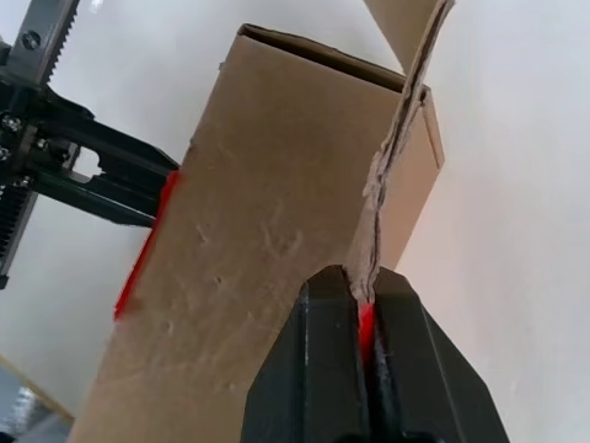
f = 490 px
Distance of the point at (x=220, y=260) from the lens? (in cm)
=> 14 centimetres from the camera.
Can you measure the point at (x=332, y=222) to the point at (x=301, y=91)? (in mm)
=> Around 39 millimetres, point to point.
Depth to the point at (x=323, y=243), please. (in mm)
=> Close to 123 millimetres.
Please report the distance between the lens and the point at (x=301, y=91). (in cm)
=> 14 centimetres or so.
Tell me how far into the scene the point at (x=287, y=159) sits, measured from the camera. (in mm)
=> That's 131 millimetres.
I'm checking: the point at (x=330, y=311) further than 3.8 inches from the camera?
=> Nope.
